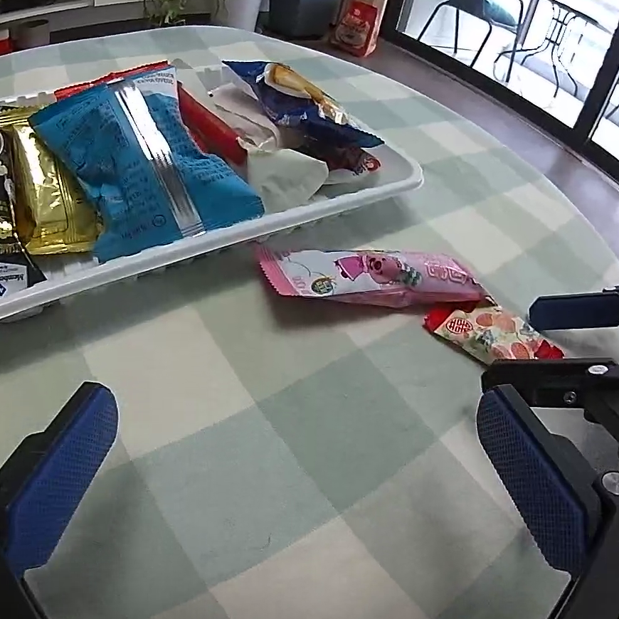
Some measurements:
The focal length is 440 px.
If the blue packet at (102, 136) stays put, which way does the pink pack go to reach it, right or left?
Left.
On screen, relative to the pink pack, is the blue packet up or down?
Up.
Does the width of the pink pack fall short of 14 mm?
No.
